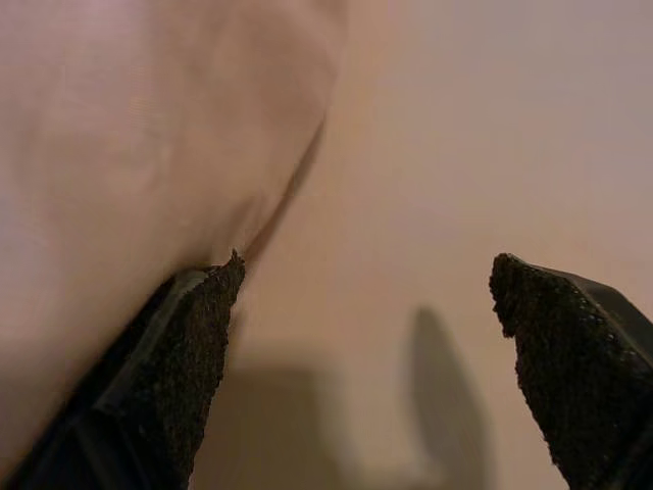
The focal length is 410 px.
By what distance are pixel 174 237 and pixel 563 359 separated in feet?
0.250

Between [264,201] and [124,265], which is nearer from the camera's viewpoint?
[124,265]

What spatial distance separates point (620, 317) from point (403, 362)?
7.4 cm

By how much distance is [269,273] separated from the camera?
0.151 metres

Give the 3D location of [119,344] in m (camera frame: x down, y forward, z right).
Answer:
(0.016, 0.066, -0.033)

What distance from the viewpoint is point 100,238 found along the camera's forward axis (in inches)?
2.64

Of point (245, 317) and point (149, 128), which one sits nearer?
point (149, 128)

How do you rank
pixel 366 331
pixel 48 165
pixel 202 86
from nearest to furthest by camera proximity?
pixel 48 165 < pixel 202 86 < pixel 366 331

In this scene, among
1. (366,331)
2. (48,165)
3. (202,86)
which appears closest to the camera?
(48,165)

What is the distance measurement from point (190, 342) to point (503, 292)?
74 millimetres

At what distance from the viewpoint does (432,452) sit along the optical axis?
123 mm

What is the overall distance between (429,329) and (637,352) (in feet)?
0.256

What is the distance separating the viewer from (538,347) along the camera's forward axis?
0.275 feet

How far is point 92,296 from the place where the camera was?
6.2 centimetres

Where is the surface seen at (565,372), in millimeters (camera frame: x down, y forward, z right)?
(23, 74, 43)

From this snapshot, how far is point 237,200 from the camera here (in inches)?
4.33

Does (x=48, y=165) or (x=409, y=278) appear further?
(x=409, y=278)

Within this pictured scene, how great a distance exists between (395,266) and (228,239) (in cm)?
6.4

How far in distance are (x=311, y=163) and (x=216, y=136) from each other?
8.8 cm

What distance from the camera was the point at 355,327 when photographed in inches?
5.48

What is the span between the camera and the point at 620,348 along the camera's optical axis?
0.062 metres

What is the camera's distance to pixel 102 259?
0.067 meters

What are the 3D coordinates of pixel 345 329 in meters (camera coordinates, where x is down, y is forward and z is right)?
(0.030, 0.139, 0.006)
